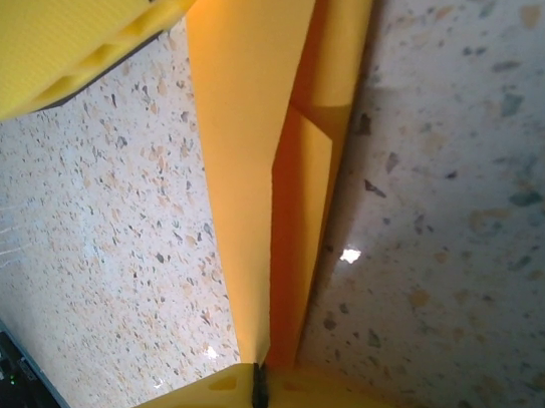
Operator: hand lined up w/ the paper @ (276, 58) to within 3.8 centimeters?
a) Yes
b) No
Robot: b)
